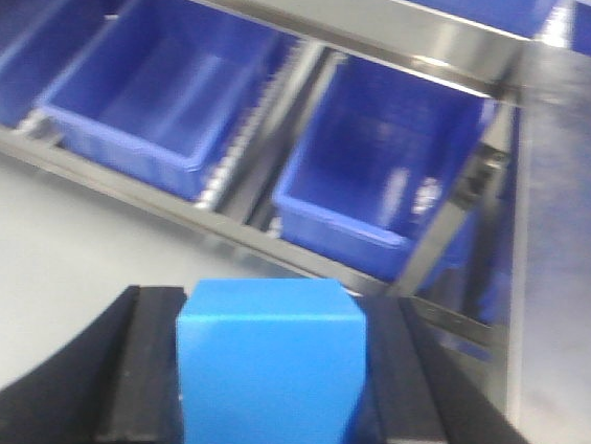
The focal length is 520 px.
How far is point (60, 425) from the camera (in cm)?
6.8
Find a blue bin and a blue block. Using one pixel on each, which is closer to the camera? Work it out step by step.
Blue bin: pixel (156, 94), depth ≈ 119.7 cm
Blue block: pixel (272, 350), depth ≈ 9.3 cm
Compare the depths: 9.3 < 119.7
Closer: blue block
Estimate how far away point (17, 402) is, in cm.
7.2
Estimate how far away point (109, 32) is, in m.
1.060
